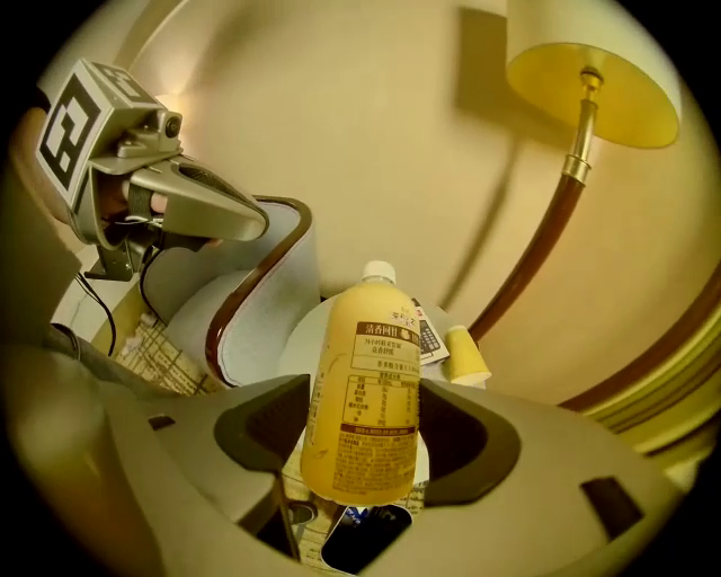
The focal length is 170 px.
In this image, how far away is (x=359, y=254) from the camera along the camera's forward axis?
80.6 centimetres

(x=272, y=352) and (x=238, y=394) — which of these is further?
(x=272, y=352)

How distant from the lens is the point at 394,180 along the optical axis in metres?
0.545

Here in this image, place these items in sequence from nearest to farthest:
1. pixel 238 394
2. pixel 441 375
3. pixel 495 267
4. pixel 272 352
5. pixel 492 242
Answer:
pixel 238 394
pixel 441 375
pixel 272 352
pixel 492 242
pixel 495 267

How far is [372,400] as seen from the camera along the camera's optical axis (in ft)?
0.216

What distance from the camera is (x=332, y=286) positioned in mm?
1016

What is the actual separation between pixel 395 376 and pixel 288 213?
729 mm

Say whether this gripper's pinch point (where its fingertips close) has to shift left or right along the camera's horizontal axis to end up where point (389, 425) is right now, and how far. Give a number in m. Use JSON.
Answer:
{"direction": "right", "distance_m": 0.019}

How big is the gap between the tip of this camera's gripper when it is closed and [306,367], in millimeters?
287

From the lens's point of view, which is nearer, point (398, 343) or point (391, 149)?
point (398, 343)

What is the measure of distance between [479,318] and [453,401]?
2.028 ft

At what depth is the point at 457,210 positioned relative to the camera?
0.552 meters

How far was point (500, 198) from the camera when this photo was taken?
469mm

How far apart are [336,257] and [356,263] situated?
0.360 feet

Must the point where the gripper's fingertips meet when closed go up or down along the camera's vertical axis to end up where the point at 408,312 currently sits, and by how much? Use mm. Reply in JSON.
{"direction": "up", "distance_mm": 41}

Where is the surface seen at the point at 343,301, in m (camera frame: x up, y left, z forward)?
(-0.006, 0.011, 0.099)

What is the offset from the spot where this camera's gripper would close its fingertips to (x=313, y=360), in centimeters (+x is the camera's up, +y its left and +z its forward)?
(-10.1, 10.2, 25.3)

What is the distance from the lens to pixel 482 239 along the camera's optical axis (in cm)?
59.3

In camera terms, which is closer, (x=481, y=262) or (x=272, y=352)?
(x=272, y=352)

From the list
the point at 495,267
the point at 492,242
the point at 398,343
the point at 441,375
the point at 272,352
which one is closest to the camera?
the point at 398,343

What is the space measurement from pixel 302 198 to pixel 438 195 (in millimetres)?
566

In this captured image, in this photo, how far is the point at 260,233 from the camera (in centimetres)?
12.2

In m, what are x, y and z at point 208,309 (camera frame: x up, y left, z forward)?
(-0.084, 0.730, 0.645)

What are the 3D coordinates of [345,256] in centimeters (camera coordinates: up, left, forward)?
(17.8, 8.4, 83.9)

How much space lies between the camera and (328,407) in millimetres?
66
